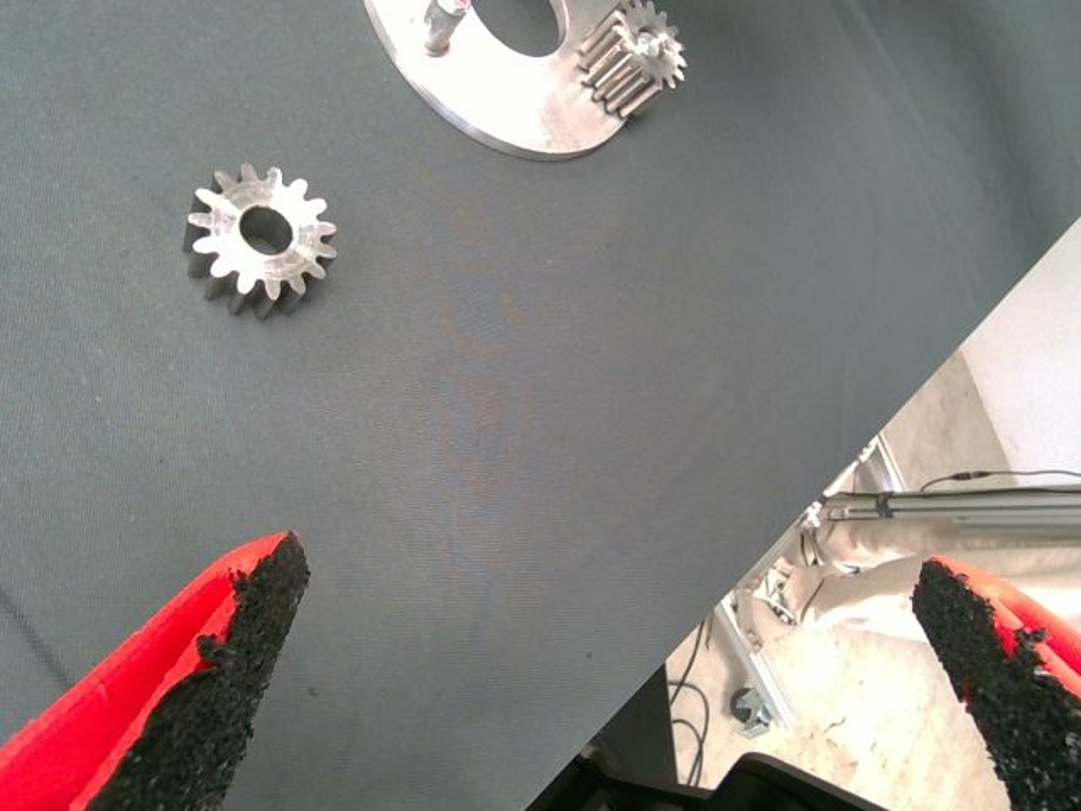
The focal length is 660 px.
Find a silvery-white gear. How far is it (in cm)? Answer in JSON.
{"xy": [267, 232], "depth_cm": 20.7}
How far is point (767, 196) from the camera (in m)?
0.362
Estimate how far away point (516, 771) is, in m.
0.240
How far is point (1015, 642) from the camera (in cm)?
7.8
